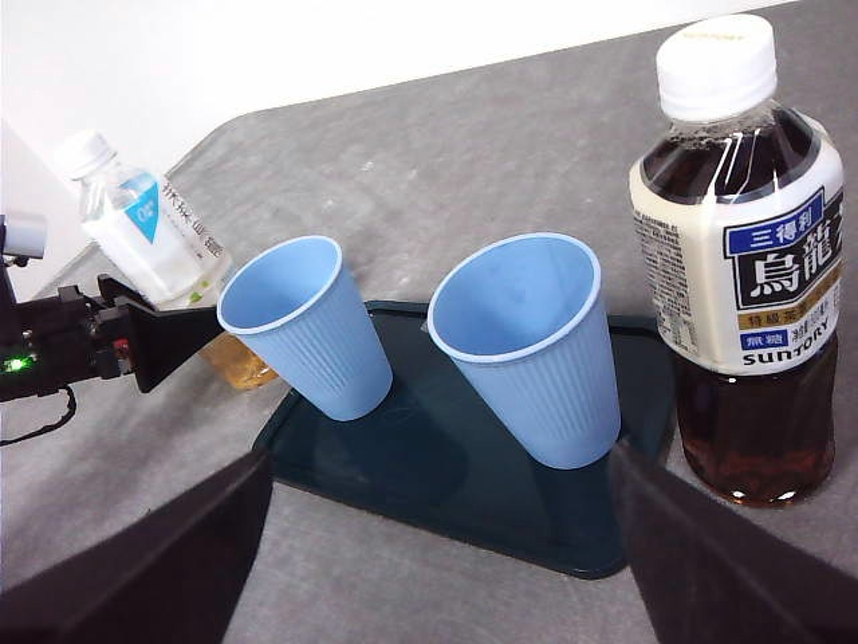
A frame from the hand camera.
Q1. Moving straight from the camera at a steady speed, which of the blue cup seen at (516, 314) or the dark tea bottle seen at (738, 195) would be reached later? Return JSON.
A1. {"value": "the blue cup"}

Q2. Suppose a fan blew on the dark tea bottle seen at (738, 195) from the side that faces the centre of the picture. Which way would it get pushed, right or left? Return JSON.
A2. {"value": "right"}

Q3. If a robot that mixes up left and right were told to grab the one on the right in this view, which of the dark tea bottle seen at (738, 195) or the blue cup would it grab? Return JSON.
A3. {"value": "the blue cup"}

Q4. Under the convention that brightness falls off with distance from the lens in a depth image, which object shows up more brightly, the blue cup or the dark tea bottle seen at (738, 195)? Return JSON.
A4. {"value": "the dark tea bottle"}

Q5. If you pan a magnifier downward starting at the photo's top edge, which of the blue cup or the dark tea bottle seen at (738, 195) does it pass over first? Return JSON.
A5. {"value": "the dark tea bottle"}

